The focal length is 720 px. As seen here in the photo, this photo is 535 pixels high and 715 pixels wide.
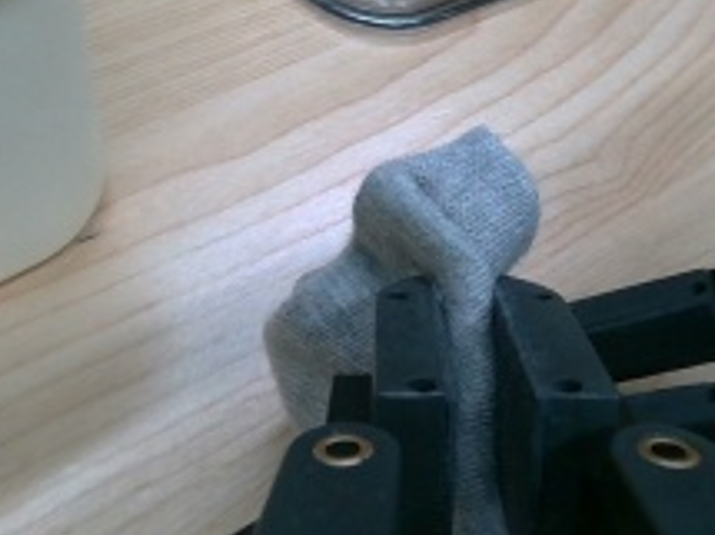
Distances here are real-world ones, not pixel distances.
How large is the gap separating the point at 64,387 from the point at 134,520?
1.22 inches

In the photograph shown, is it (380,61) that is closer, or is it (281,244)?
(281,244)

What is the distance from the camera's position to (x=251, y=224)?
17.3cm

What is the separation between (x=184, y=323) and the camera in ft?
0.521

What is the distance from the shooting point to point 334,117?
0.633 feet

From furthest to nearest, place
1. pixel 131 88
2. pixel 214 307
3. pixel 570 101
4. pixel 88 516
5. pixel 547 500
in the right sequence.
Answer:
pixel 570 101
pixel 131 88
pixel 214 307
pixel 88 516
pixel 547 500

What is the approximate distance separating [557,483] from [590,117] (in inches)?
6.42

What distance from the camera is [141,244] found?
16.6 centimetres

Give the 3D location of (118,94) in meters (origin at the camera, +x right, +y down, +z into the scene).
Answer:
(-0.060, -0.043, 0.186)

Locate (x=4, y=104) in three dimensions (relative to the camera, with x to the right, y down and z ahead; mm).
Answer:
(-54, -25, 114)

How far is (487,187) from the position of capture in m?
0.095

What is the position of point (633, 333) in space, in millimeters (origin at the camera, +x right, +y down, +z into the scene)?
(56, 13, 142)

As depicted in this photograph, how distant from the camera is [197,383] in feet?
0.501

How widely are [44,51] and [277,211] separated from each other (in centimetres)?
7.2

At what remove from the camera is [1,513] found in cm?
13.5

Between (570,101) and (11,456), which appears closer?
(11,456)

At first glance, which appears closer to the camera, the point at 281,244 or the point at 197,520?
the point at 197,520

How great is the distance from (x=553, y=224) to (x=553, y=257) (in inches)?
0.40

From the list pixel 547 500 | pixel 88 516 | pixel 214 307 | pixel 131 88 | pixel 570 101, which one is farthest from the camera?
pixel 570 101

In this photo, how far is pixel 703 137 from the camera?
0.213 metres

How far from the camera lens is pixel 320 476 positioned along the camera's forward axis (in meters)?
0.060

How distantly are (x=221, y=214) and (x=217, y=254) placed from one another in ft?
0.036

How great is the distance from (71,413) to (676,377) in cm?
13.6
